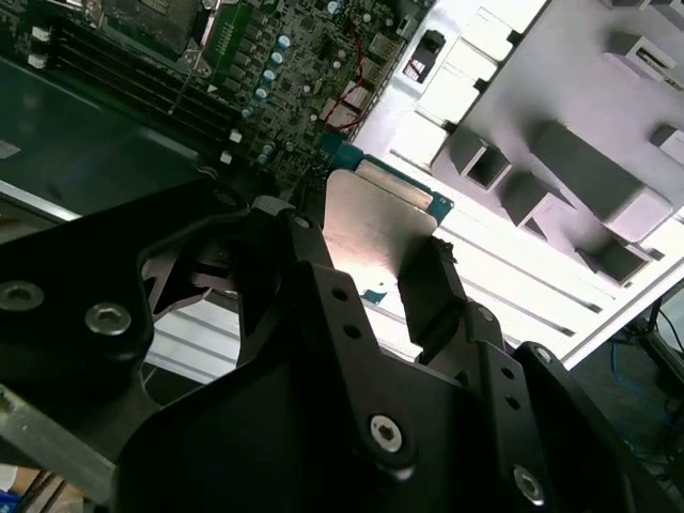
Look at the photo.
Given the cpu at 374,229 and the spot at pixel 492,146, return the one farther from the camera. the spot at pixel 492,146
If you measured from the camera, would the spot at pixel 597,336 or the spot at pixel 103,82 be closer? the spot at pixel 103,82
Give me the range from the camera to the spot at pixel 532,462. In metres, please. Round it. about 0.07 m
Please estimate how far the cpu at 374,229 lies from the spot at pixel 360,421. In metres, please. Round it. about 0.09 m
